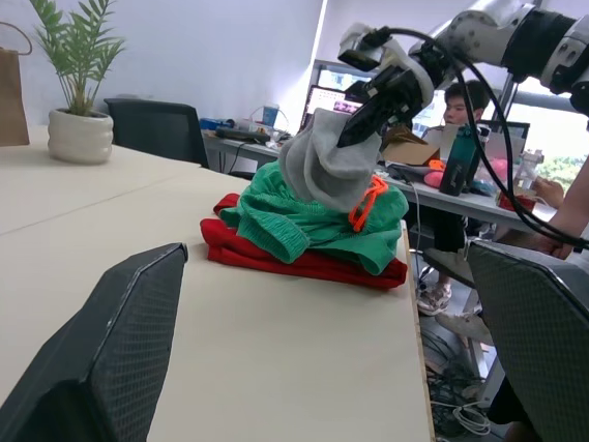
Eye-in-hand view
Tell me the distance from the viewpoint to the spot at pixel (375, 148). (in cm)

42.4cm.

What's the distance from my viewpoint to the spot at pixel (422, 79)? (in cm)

39.9cm.

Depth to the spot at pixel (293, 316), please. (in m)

0.358m.

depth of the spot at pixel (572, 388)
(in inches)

2.6in.

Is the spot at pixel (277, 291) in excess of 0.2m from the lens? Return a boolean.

True

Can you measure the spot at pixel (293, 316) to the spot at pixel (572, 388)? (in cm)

30.0cm.

